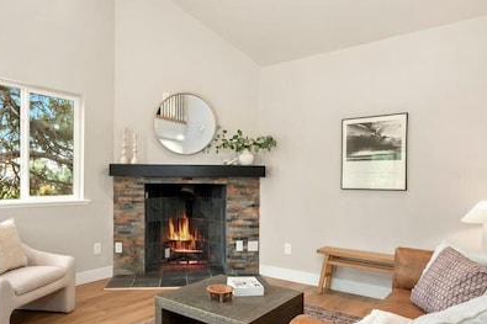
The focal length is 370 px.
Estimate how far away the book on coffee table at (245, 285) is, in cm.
230.9
